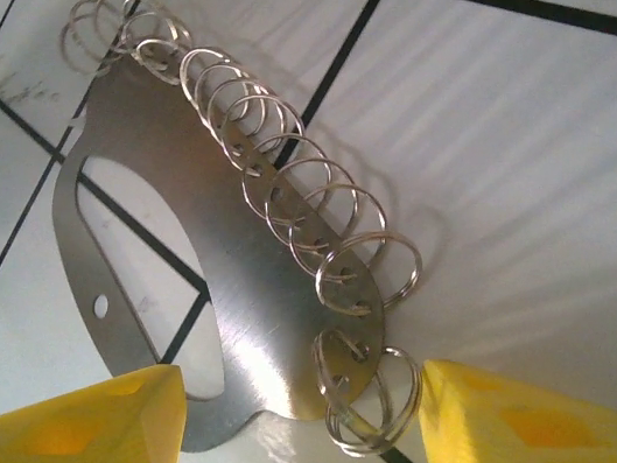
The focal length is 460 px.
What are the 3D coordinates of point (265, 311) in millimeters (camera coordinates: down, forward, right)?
(21, 120, -11)

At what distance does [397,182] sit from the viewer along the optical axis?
0.11 m

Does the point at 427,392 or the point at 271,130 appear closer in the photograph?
the point at 427,392

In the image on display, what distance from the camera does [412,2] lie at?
0.385 ft

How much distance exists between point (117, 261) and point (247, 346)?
0.06 metres

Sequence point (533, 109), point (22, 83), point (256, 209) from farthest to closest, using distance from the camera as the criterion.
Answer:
point (22, 83) → point (256, 209) → point (533, 109)

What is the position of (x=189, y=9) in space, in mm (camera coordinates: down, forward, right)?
(-78, 158, -42)

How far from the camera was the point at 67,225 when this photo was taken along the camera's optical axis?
0.17 metres

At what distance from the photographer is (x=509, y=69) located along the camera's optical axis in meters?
0.10

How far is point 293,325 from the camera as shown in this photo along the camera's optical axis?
4.54 inches

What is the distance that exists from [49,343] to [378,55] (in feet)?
0.47

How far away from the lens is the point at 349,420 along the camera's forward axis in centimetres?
10.4

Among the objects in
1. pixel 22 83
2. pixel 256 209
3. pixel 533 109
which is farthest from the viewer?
pixel 22 83

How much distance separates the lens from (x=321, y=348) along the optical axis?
0.11 meters

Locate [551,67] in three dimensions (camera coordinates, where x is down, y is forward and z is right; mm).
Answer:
(-35, 99, 52)

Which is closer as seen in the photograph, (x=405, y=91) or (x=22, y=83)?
(x=405, y=91)

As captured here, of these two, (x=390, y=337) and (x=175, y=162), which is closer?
(x=390, y=337)

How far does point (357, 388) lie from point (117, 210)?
0.332 feet

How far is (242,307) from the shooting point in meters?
0.12

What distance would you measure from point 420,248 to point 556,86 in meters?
0.04

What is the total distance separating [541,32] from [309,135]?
5.9 cm

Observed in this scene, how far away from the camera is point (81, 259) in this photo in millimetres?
159
